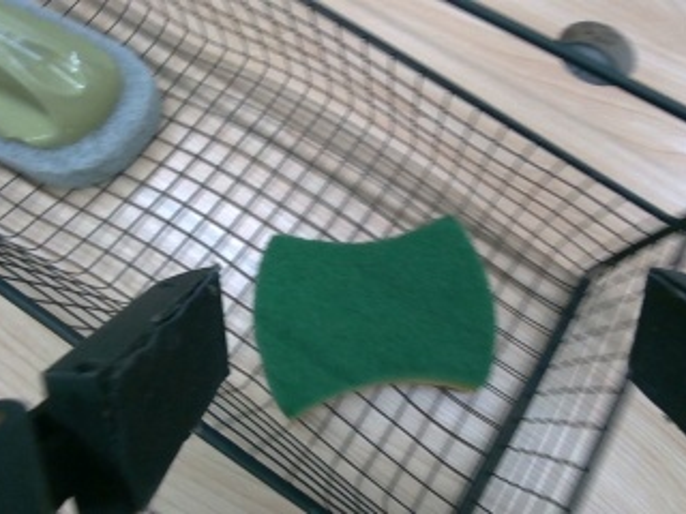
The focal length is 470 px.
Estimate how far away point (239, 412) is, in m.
0.203
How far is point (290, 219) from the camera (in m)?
0.233
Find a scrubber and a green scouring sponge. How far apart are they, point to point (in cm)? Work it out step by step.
Scrubber: at (37, 91), depth ~ 20.2 cm
Green scouring sponge: at (376, 313), depth ~ 20.2 cm
Offset across the image ~ 17.7 cm
Depth offset = 20.2 - 20.2 = 0.0 cm
Straight-line distance = sqrt(offset across the image**2 + depth offset**2) = sqrt(17.7**2 + 0.0**2) = 17.7 cm
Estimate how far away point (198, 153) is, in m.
0.241
